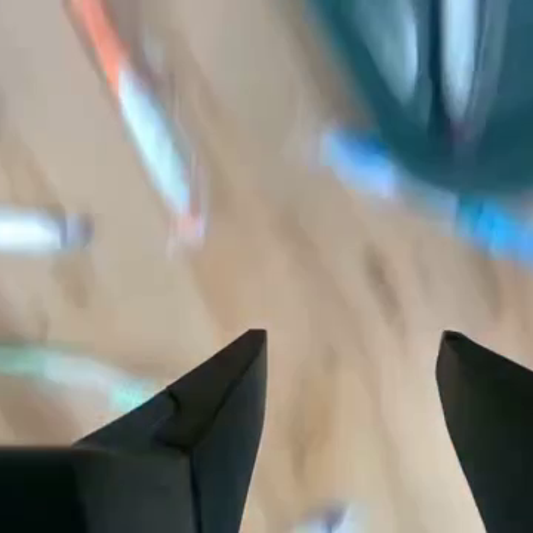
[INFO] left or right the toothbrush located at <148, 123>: left
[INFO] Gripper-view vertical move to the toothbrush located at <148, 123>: up
